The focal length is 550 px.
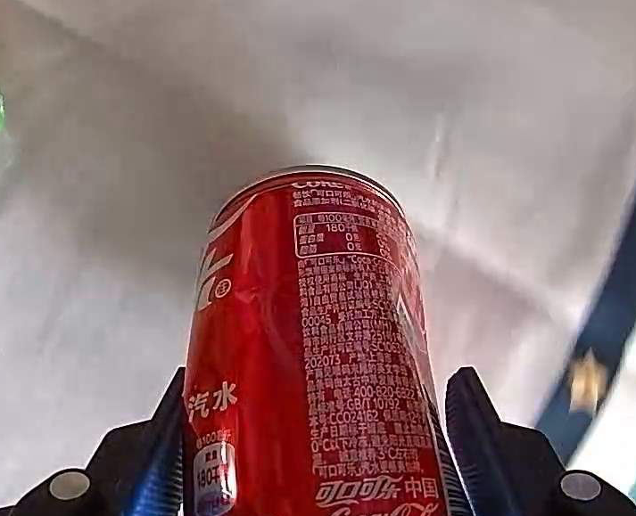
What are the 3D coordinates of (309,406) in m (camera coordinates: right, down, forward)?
(-0.001, 0.025, 0.089)

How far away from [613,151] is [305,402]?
0.168 metres

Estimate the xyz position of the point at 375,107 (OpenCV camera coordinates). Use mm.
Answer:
(21, -55, 194)

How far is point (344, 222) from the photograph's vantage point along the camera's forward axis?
113mm

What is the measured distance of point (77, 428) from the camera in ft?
0.545

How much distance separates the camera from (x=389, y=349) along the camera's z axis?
0.098 meters

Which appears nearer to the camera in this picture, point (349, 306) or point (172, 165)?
point (349, 306)

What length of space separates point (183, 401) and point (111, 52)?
0.160 m

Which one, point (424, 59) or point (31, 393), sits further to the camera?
point (424, 59)

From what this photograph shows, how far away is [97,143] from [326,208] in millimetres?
119

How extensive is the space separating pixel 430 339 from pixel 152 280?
9.4cm

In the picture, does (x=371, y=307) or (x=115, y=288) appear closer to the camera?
(x=371, y=307)

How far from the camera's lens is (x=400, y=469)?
3.30 inches

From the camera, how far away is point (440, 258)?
180mm

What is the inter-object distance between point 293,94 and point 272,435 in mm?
141

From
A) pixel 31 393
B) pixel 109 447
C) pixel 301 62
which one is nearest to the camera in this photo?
pixel 109 447

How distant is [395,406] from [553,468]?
0.029 metres

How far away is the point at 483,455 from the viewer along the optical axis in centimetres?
8.5

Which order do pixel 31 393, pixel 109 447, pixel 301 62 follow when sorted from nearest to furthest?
1. pixel 109 447
2. pixel 31 393
3. pixel 301 62

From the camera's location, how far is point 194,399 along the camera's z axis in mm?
101

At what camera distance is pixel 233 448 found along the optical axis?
88 millimetres

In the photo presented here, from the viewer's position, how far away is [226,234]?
11.9cm

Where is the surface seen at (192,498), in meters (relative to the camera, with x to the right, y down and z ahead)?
(-0.023, 0.043, 0.090)
